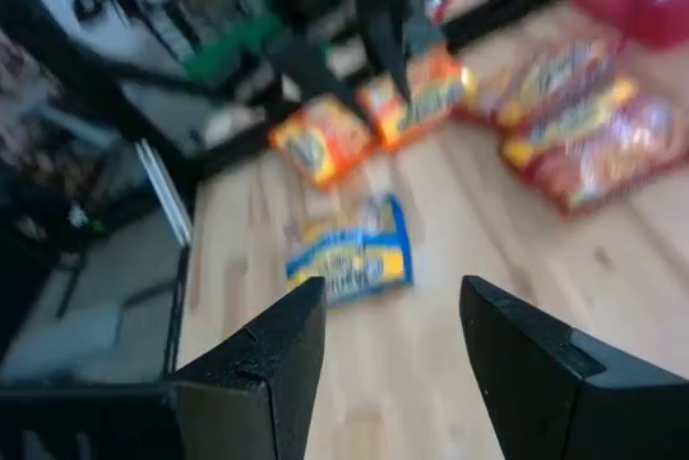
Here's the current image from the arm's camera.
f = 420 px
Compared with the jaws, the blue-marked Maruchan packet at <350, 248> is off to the left.
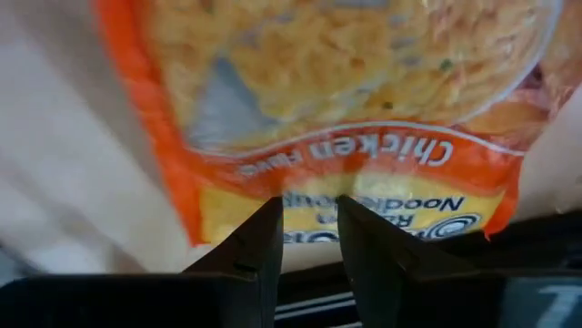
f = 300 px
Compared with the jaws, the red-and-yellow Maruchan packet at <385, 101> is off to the right.
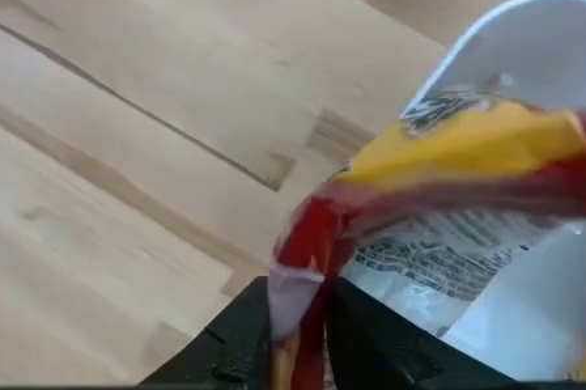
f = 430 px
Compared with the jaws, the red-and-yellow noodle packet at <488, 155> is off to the right.
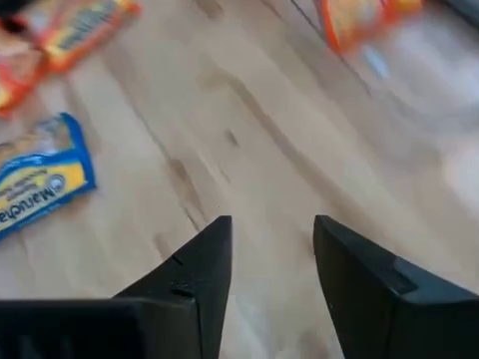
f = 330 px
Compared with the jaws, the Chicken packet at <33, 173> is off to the left.
